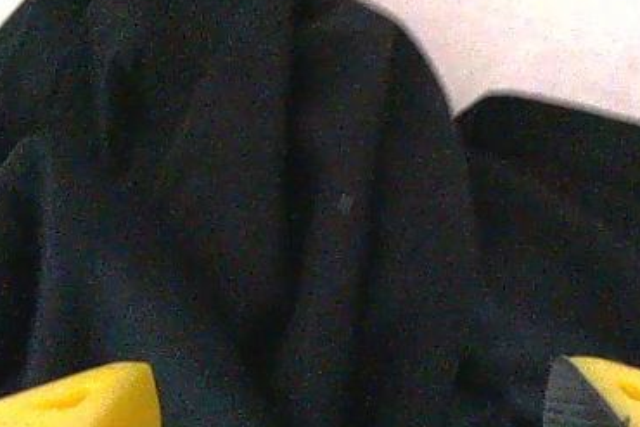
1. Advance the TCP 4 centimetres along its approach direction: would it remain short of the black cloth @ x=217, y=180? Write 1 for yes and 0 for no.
1
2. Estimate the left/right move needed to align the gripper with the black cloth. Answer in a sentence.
The sideways correction needed to align the end effector with the black cloth is 3.3 centimetres to the left.
